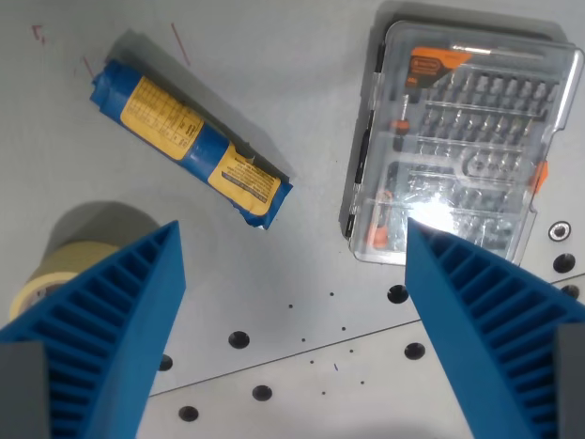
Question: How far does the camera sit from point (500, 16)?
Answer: 15 inches

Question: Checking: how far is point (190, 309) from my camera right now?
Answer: 19 inches

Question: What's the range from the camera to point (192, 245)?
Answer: 18 inches

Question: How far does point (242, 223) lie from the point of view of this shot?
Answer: 17 inches

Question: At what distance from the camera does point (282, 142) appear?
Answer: 16 inches

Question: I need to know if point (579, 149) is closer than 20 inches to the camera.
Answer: yep

